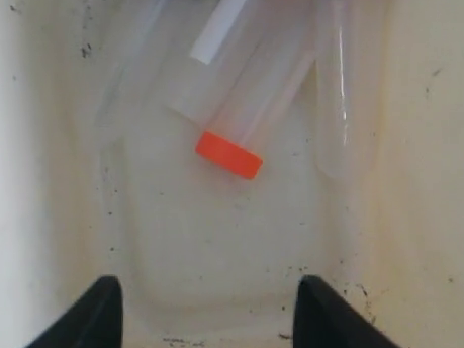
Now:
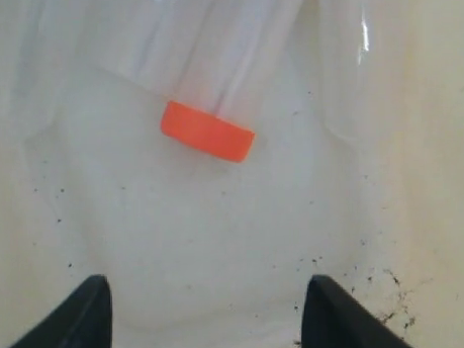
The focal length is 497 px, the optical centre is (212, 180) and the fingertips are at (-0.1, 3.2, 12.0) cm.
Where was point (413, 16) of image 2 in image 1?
[381, 89]
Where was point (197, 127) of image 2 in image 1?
[222, 151]
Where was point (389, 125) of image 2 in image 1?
[364, 169]
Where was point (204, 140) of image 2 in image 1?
[226, 160]
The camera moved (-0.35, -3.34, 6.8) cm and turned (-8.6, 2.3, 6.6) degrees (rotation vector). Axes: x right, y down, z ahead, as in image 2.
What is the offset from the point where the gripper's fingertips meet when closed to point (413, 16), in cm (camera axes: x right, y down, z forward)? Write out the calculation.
In image 1: (381, 89)
Lens distortion: small
Without the rotation = (381, 89) rotated by (8.6, -2.3, -6.6) degrees = (349, -8)
Parallax in x = 349 - 413 = -64 px
Pixels from centre = 349 - 212 = 137 px
Depth = (focal length * move right - pixels from centre * move ahead) / parallax = (497 * (-0.35) - 137 * 6.8) / (-64) = (-173.95 - 931.6) / (-64) = -1105.55 / (-64) = 17.3 cm
Right of the camera = (x - centre x) * depth / focal length = (413 - 212) * 17.3 / 497 = 7.0 cm
Down from the camera = (y - centre y) * depth / focal length = (16 - 180) * 17.3 / 497 = -5.7 cm
From the fingertips = (right, down, depth) - fingertips = (7.0, -5.7, 17.3) - (-0.1, 3.2, 12.0) = (7.1, -8.9, 5.3) cm
Would the fingertips close on that exact spot? no
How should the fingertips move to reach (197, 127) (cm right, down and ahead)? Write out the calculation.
In image 1: (222, 151)
Lens distortion: small
Without the rotation = (222, 151) rotated by (8.6, -2.3, -6.6) degrees = (194, 75)
Parallax in y = 75 - 127 = -52 px
Pixels from centre = 75 - 180 = -105 px
Depth = (focal length * move down - pixels from centre * move ahead) / parallax = (497 * (-3.34) - (-105) * 6.8) / (-52) = (-1659.98 - (-714)) / (-52) = -945.98 / (-52) = 18.2 cm
Right of the camera = (x - centre x) * depth / focal length = (197 - 212) * 18.2 / 497 = -0.5 cm
Down from the camera = (y - centre y) * depth / focal length = (127 - 180) * 18.2 / 497 = -1.9 cm
From the fingertips = (right, down, depth) - fingertips = (-0.5, -1.9, 18.2) - (-0.1, 3.2, 12.0) = (-0.4, -5.1, 6.2) cm
Would the fingertips close on that exact spot? no
